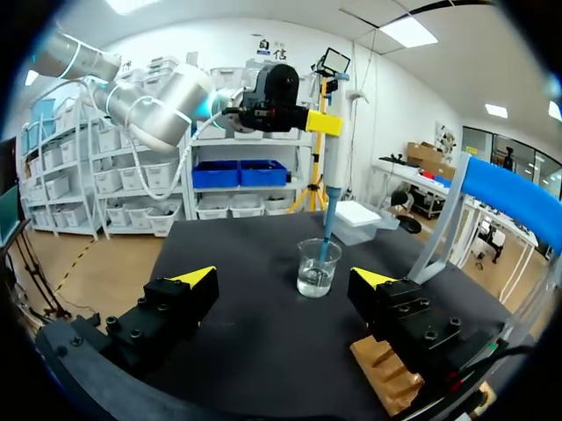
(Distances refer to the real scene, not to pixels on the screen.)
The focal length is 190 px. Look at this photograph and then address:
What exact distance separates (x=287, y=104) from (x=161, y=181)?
164.9cm

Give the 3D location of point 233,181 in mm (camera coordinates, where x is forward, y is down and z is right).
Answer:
(1547, -202, -443)

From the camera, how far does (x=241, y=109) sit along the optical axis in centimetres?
26.1

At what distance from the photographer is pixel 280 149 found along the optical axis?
2.159 m

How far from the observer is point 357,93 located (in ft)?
0.567

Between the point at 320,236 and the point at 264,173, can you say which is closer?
the point at 320,236

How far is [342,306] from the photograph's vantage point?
0.259 m

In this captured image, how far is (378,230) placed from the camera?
504mm

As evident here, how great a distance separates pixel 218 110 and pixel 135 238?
78.21 inches

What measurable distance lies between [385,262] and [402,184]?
3074 millimetres

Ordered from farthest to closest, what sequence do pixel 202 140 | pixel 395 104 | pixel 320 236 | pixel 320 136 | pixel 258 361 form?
pixel 395 104
pixel 320 136
pixel 202 140
pixel 320 236
pixel 258 361

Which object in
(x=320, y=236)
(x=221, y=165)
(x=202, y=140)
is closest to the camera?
(x=320, y=236)

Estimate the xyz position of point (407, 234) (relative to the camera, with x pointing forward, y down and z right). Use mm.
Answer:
(479, 94, 383)

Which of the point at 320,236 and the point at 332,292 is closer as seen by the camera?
the point at 332,292

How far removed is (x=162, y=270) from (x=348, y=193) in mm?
2519

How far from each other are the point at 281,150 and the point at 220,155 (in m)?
0.721

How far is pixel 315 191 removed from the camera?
1722 millimetres

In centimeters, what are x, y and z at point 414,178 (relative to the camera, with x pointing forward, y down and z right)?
(161.0, -27.8, 138.9)

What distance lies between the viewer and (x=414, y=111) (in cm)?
250.4

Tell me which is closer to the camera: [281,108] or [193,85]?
[281,108]

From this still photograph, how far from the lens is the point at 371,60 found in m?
1.979

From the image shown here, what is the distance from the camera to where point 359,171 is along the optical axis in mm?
2571

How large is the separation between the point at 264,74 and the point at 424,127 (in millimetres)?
4000
